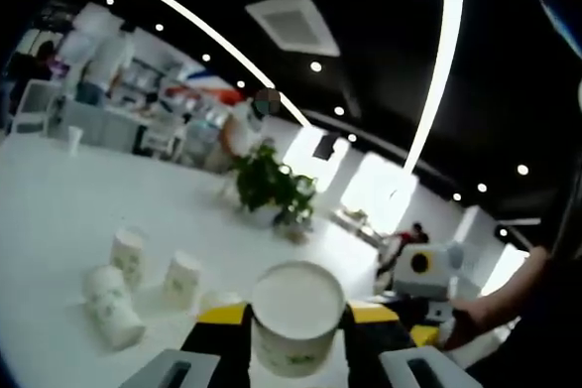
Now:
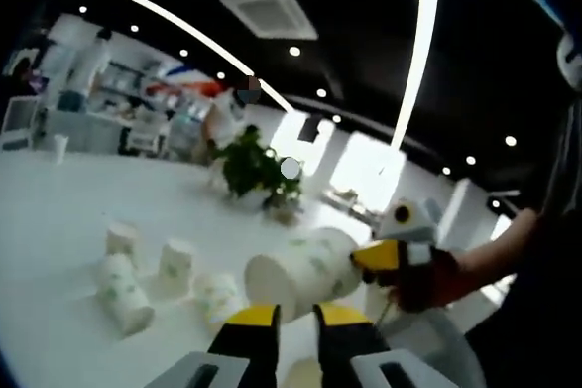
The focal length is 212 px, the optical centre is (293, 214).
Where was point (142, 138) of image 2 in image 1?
[157, 138]
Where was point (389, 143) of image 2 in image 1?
[402, 166]
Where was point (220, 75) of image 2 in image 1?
[240, 84]
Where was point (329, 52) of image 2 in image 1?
[350, 70]
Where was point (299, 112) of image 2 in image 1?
[316, 128]
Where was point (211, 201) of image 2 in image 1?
[222, 213]
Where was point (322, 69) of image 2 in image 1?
[341, 87]
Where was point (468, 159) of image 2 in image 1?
[479, 186]
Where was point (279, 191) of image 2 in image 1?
[291, 208]
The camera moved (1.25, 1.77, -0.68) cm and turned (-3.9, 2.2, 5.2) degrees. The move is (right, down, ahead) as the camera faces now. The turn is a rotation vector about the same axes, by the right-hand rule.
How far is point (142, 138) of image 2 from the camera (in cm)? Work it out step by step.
Match in image 1: (157, 138)
Lens distortion: too large to triangulate
Depth by eye: about 210.6 cm
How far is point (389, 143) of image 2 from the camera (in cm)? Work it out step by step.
Match in image 1: (402, 166)
Lens distortion: too large to triangulate
Depth by eye: about 482.2 cm
